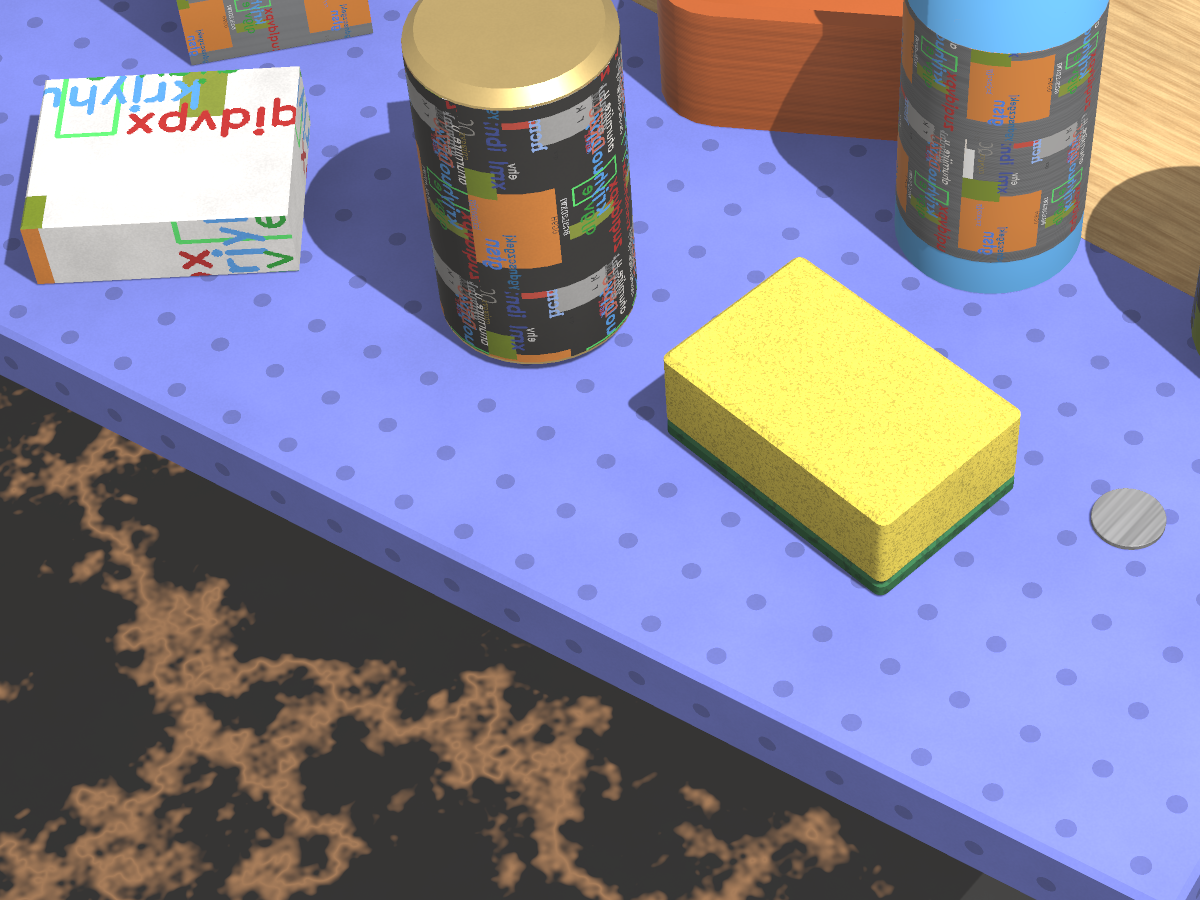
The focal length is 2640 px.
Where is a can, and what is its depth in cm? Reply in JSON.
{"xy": [524, 171], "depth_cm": 79.5}
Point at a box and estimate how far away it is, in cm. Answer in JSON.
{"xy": [168, 176], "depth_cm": 89.4}
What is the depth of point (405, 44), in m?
0.79
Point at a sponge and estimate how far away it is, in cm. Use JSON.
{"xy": [841, 423], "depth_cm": 79.6}
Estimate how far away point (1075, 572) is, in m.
0.80
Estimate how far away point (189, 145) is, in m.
0.90
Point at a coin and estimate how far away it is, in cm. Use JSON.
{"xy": [1128, 518], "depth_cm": 81.2}
